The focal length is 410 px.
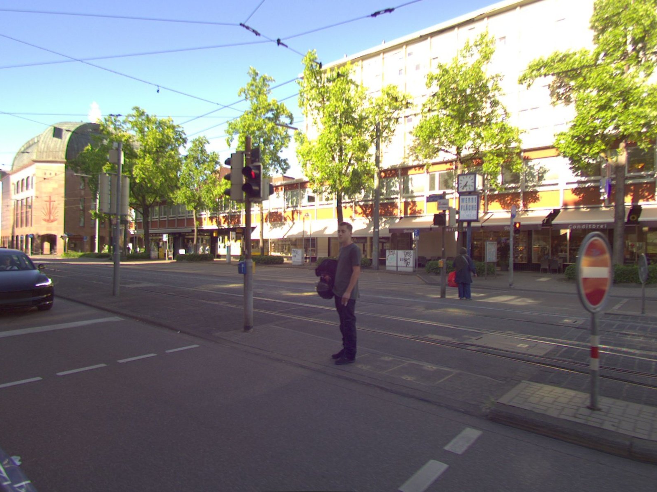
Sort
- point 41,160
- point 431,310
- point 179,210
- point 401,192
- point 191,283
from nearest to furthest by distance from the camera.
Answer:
point 431,310
point 191,283
point 401,192
point 179,210
point 41,160

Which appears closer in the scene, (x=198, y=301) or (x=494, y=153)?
(x=198, y=301)

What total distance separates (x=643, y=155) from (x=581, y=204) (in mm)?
5825

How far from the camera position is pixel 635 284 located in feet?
60.8

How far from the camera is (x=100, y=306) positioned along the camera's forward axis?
9343mm

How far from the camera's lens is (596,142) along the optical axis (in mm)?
20047

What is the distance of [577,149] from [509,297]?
422 inches

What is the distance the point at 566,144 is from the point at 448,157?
32.2 ft

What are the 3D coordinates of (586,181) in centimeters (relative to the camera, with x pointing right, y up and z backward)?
(1819, 440, -2961)

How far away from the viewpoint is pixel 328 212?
37446mm

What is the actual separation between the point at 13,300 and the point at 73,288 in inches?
205

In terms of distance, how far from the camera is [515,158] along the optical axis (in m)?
24.3

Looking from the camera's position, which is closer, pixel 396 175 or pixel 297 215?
pixel 396 175

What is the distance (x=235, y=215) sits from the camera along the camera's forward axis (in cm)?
4648

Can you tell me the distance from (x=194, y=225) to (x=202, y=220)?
1582 millimetres

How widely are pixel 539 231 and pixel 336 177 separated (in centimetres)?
1517

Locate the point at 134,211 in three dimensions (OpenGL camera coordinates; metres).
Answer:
(-29.32, 5.04, -60.94)

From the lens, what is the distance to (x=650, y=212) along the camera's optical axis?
21.7 m

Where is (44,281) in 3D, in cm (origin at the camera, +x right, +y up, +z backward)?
(-641, -78, -901)

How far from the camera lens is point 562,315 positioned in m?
9.51

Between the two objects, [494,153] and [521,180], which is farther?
[521,180]

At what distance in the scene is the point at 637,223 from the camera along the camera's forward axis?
2463 cm

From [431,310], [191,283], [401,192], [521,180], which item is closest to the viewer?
[431,310]
